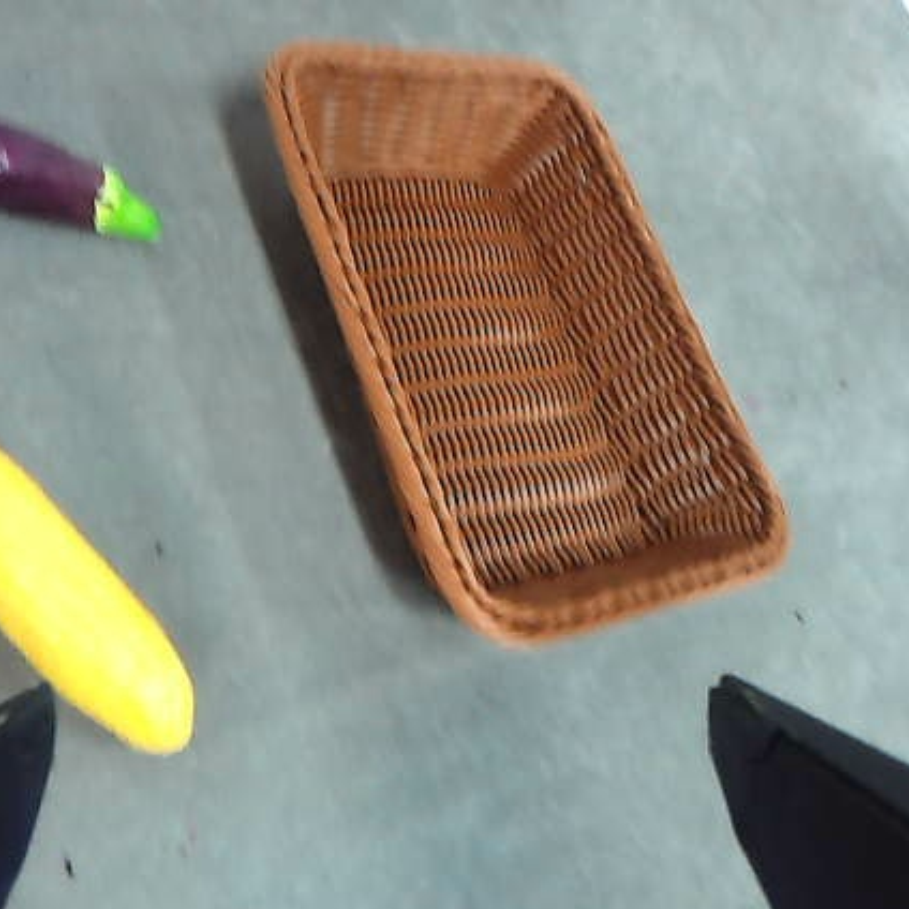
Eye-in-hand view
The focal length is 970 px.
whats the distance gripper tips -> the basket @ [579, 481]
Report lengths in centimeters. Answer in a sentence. The gap from the gripper tips to the basket is around 37.7 cm.
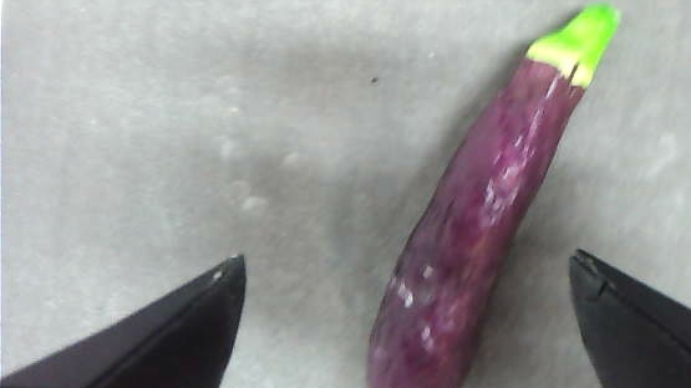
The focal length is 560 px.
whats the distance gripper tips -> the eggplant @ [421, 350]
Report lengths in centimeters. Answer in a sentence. The gap from the gripper tips to the eggplant is around 8.4 cm.
